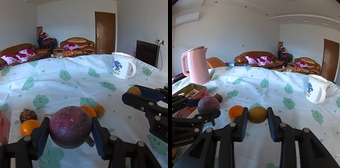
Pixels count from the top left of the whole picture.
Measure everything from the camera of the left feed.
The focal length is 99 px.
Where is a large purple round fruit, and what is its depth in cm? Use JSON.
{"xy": [70, 127], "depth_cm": 8.8}
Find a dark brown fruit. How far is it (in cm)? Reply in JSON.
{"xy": [28, 116], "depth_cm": 18.4}
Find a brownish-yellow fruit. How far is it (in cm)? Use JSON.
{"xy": [99, 111], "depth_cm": 19.6}
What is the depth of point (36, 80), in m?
0.353
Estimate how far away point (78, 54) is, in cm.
225.8
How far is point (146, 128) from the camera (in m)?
0.158
